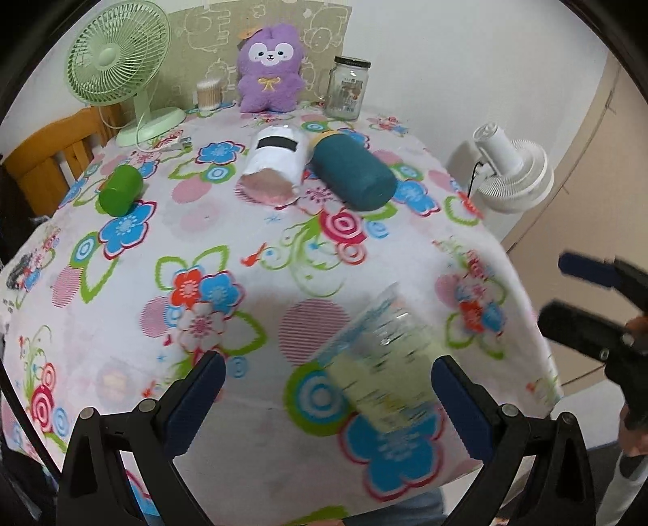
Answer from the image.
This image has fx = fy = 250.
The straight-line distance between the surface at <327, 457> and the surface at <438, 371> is 10.1 centimetres.
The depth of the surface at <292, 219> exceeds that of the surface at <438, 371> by 15.1 centimetres.
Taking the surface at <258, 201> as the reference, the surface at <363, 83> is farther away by 11.2 centimetres.
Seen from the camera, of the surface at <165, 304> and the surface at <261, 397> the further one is the surface at <165, 304>.
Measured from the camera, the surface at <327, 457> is 14.0 centimetres away.
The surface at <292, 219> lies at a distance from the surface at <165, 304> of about 15.1 centimetres.
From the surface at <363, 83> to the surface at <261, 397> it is 53.7 centimetres.
